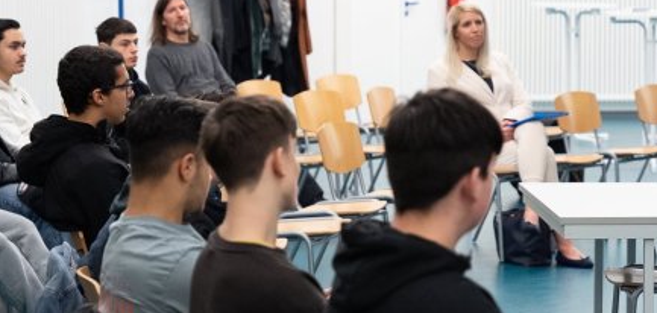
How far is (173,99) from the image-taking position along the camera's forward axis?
3.59 metres

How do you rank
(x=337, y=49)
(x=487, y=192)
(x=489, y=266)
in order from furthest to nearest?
(x=337, y=49) → (x=489, y=266) → (x=487, y=192)

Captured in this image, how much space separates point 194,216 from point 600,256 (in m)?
1.50

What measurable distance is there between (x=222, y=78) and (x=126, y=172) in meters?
4.32

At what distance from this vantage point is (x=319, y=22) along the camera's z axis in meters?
12.7

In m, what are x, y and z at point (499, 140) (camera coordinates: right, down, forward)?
(0.28, -0.03, 2.51)

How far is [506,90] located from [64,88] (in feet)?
11.4

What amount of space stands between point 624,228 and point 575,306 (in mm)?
2358

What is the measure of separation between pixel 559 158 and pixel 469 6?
1.01m

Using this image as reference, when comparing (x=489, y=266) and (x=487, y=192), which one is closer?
(x=487, y=192)

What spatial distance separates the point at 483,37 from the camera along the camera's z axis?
25.9 feet

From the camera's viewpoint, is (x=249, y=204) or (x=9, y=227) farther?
(x=9, y=227)

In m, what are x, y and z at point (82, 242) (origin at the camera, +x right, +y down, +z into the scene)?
(-0.75, 0.26, 4.84)

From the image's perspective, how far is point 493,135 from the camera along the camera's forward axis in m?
2.47

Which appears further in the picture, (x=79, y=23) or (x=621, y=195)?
(x=79, y=23)

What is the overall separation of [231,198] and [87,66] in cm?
196

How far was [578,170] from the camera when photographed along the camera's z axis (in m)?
8.37

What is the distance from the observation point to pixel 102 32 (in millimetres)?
7345

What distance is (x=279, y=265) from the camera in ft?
9.39

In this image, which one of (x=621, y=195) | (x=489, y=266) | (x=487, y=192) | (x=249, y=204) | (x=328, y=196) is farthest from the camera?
(x=328, y=196)

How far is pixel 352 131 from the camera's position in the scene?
749 cm

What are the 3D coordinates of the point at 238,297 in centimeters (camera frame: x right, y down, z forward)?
(-16, 25, 282)

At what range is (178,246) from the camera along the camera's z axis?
335cm
